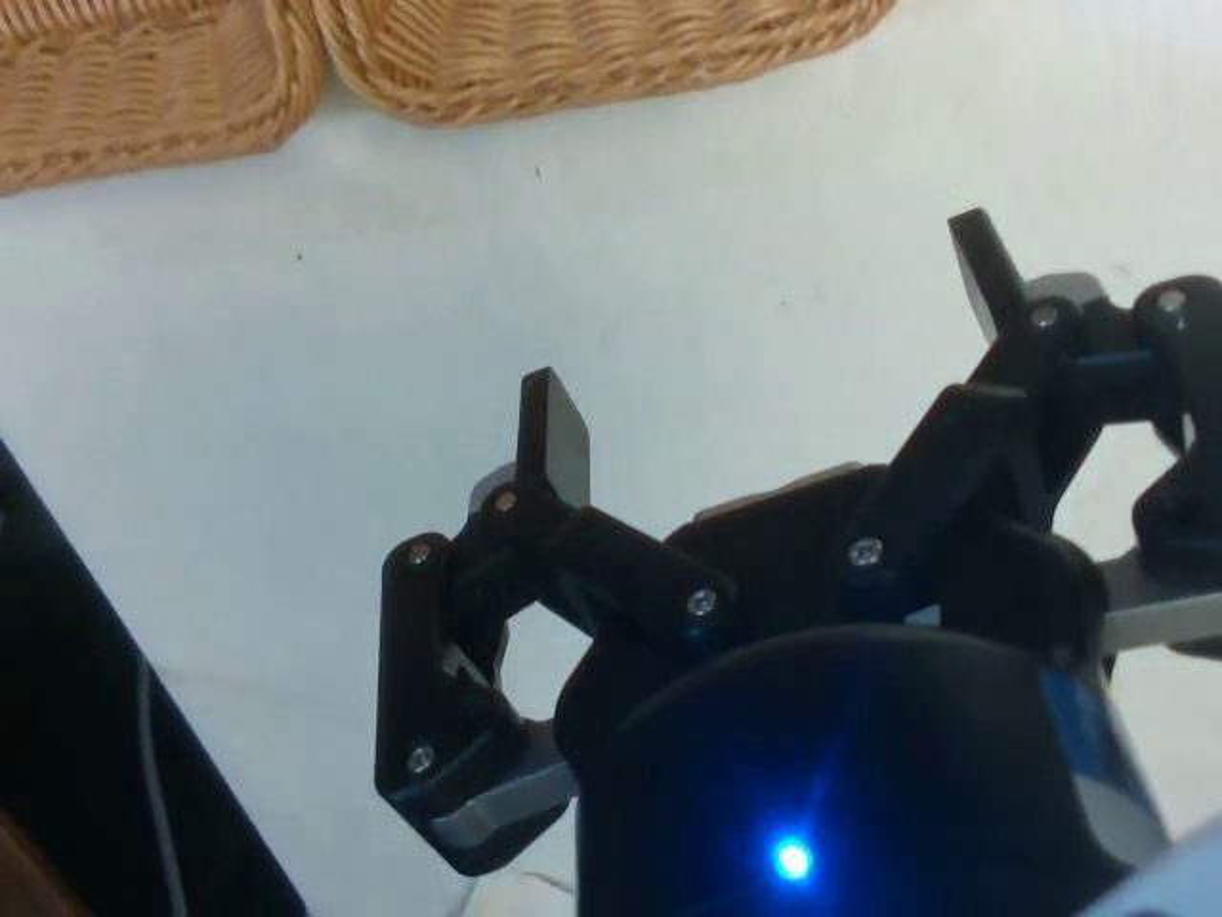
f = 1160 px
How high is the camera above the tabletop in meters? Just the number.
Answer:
0.449
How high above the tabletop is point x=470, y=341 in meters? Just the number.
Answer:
0.000
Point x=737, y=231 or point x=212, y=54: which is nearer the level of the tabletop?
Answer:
point x=737, y=231
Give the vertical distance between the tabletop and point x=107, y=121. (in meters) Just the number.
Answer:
0.054
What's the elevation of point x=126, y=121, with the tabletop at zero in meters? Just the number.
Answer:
0.055
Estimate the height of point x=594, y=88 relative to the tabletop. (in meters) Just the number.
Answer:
0.065
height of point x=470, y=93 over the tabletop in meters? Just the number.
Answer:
0.067
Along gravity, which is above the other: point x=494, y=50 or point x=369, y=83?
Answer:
point x=369, y=83
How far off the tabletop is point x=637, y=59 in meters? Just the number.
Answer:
0.062
